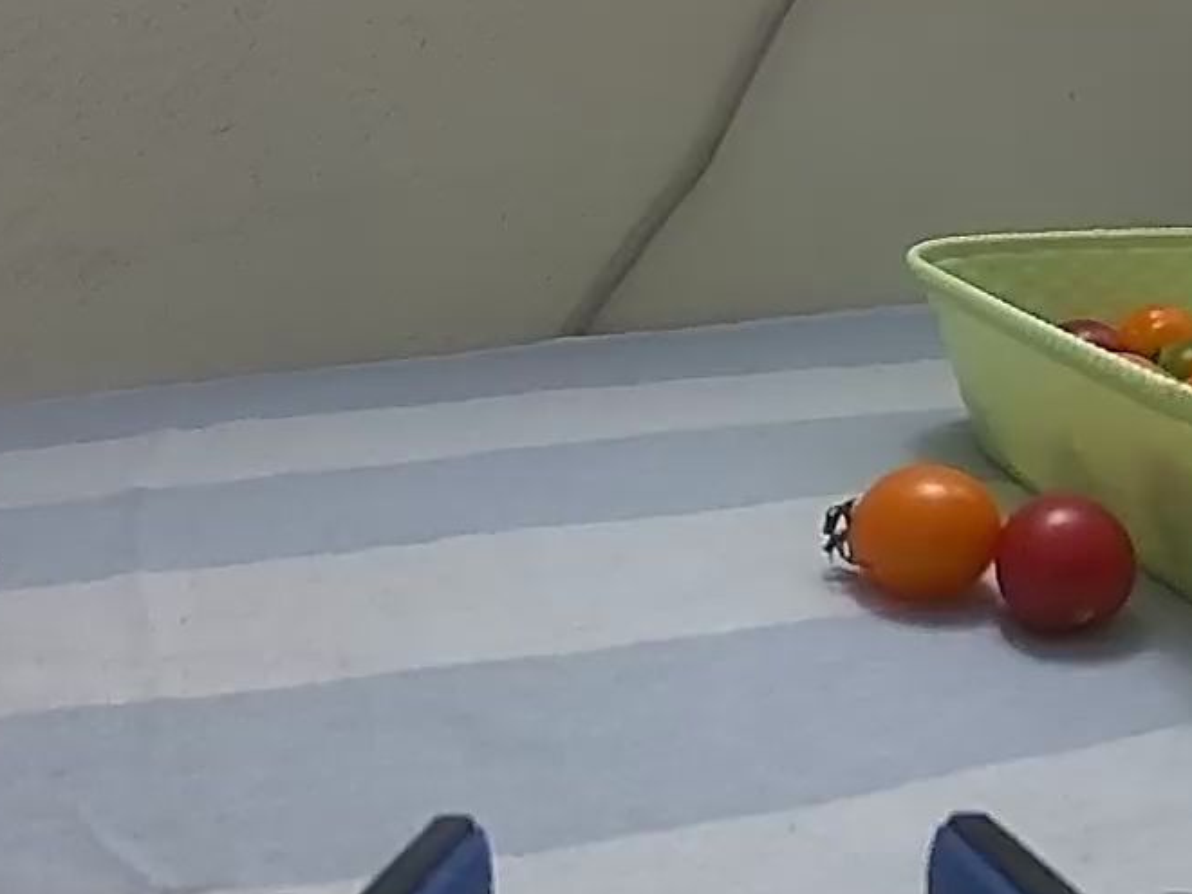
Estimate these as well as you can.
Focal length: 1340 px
Right or left: which way would the orange tomato @ (925,531) need to move to be horizontally centred in the frame? Answer: left
Quick check: is the red tomato @ (1064,562) less than 6.9 cm wide? Answer: yep
Work out the camera-relative left/right, up/down and forward/back move that takes the red tomato @ (1064,562) to the spot where the orange tomato @ (925,531) is. No need to be exact. Answer: left 3 cm; up 1 cm; forward 1 cm
